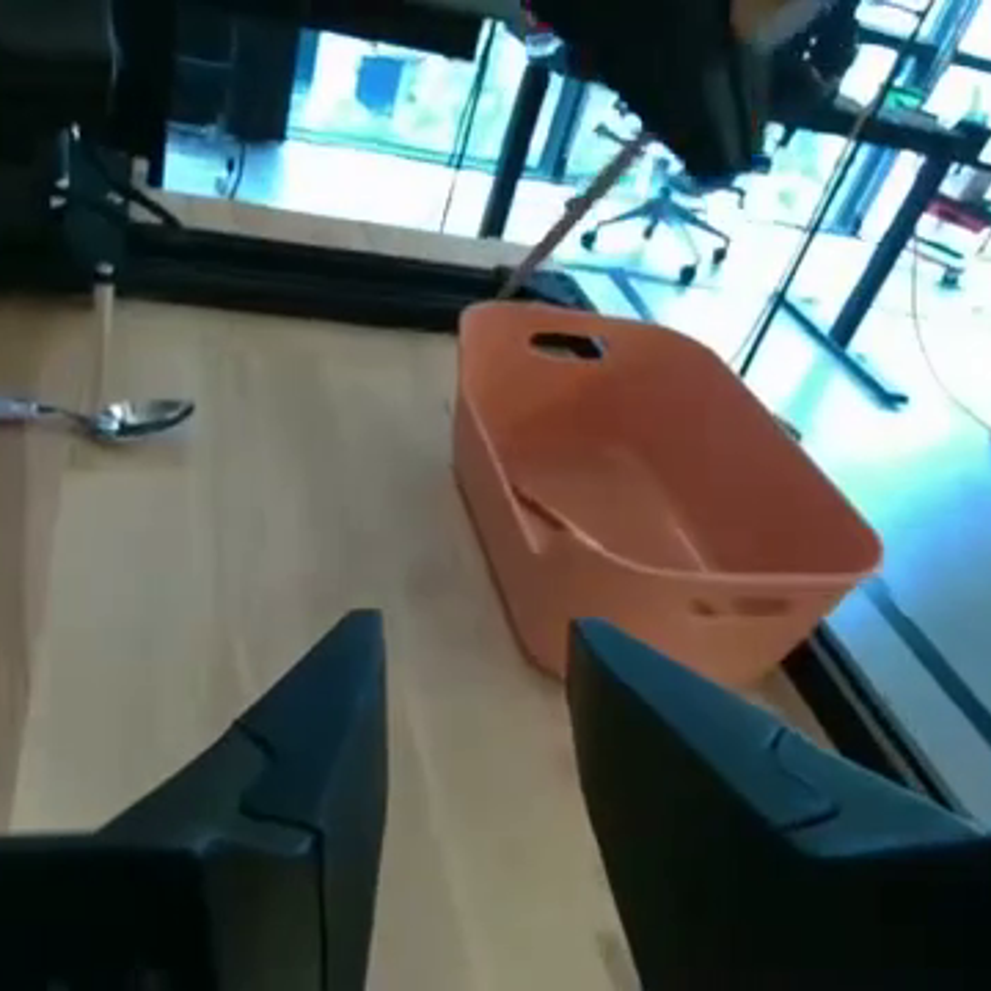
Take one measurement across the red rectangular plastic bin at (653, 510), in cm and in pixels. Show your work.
True size ≈ 17.7 cm
Opposite edges: (457, 485), (853, 504)
Apparent size = √((853 - 457)² + (504 - 485)²) = 396 px
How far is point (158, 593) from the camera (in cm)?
35.6
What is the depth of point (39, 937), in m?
0.034
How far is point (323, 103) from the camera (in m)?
3.366
